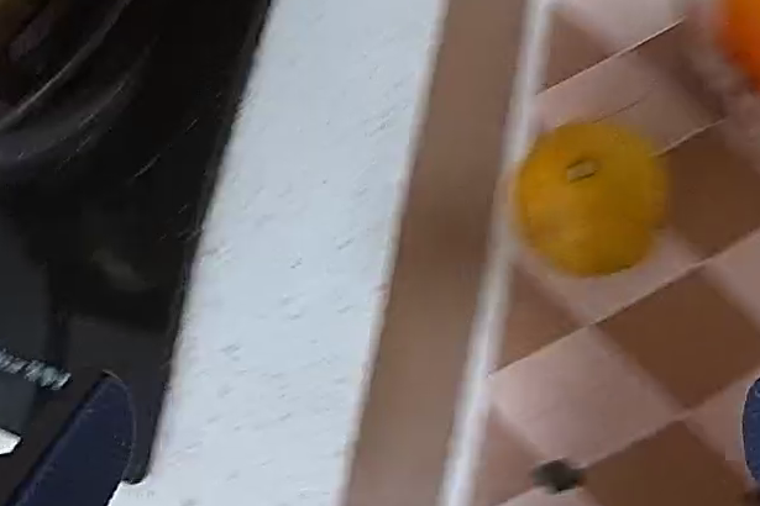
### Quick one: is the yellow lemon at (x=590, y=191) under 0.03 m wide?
No

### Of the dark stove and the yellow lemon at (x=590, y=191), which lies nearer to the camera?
The yellow lemon

